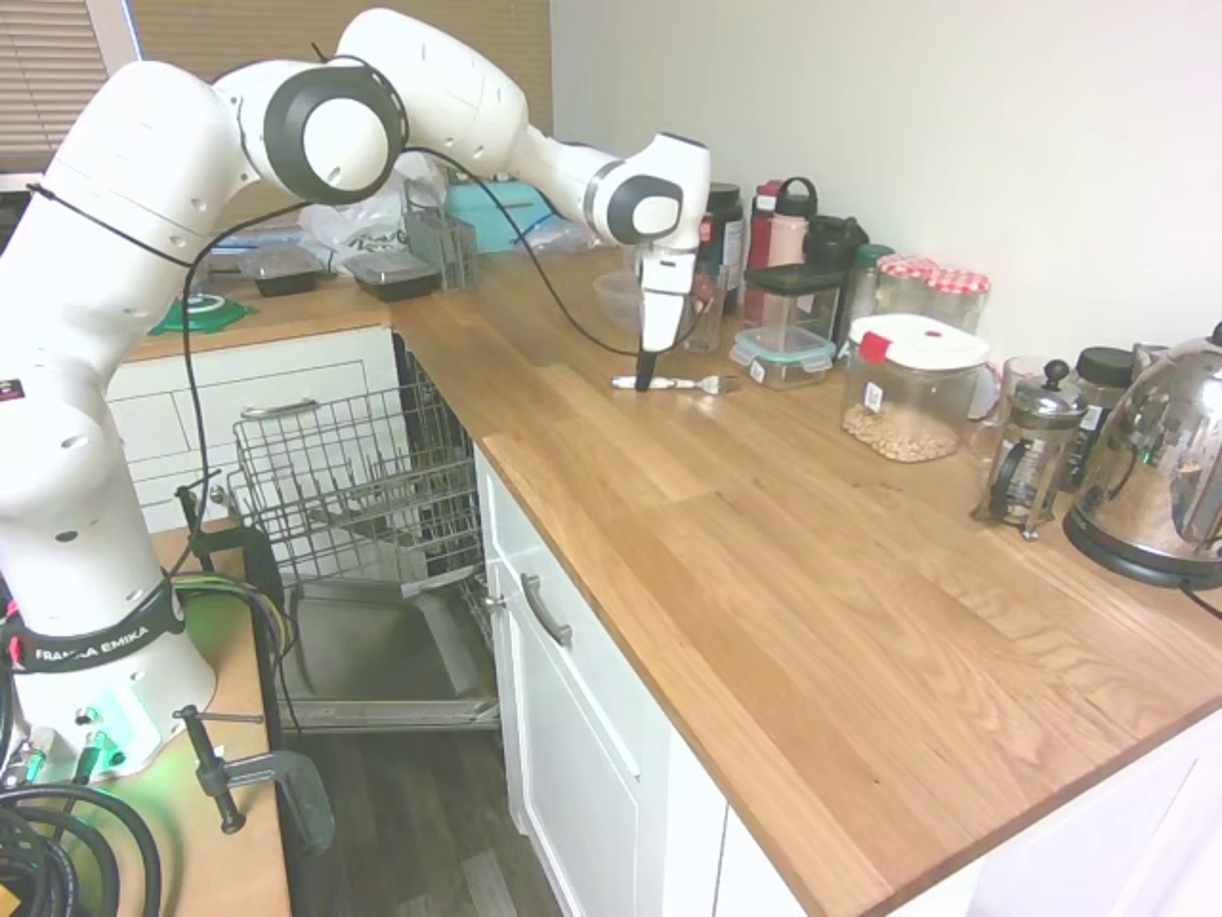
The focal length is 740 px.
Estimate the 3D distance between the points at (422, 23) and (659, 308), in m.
0.421
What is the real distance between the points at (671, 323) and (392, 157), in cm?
43.8
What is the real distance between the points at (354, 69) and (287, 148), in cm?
8.8
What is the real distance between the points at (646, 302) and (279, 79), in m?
0.488
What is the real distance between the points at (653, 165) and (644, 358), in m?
0.268
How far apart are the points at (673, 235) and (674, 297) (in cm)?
7.9
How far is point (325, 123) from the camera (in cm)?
57.1
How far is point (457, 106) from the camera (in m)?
0.685
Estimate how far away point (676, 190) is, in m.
0.903
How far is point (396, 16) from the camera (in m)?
0.646
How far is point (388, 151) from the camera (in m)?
0.613
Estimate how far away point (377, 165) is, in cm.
60.8
